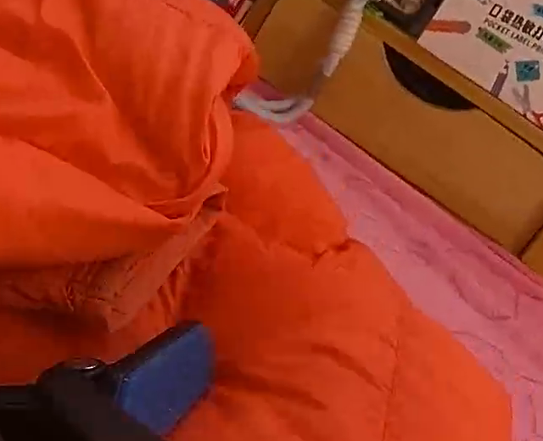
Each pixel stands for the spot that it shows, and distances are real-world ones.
Q1. how far between the spot at x=70, y=293 and the spot at x=461, y=35
Answer in a sentence.
A1. Taking depth into account, the spot at x=70, y=293 and the spot at x=461, y=35 are 325 mm apart.

Q2. Relative to the camera, is the spot at x=345, y=1 nearer than the spot at x=223, y=134?
A2. Nope.

Q3. Need the farther of the spot at x=19, y=170 and the spot at x=461, y=35 from the camera. Answer in a sentence.
A3. As for the spot at x=19, y=170 and the spot at x=461, y=35, the farther away is the spot at x=461, y=35.

